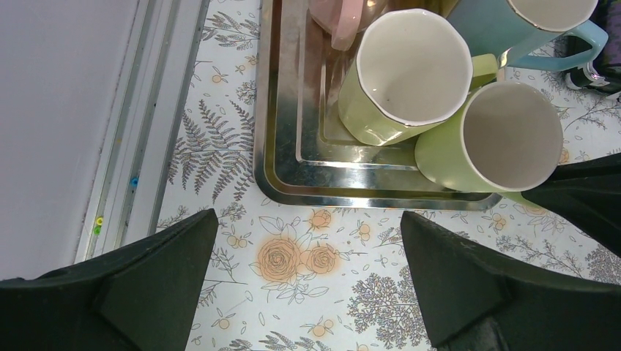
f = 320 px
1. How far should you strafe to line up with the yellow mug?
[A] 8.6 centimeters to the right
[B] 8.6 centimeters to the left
[A] 8.6 centimeters to the right
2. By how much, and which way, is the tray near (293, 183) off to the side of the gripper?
1.6 centimeters to the left
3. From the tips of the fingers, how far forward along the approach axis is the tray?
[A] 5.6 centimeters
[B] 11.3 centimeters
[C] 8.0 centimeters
[B] 11.3 centimeters
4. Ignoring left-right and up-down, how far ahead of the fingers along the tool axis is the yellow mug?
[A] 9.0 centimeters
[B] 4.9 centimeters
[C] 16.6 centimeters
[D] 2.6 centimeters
[C] 16.6 centimeters
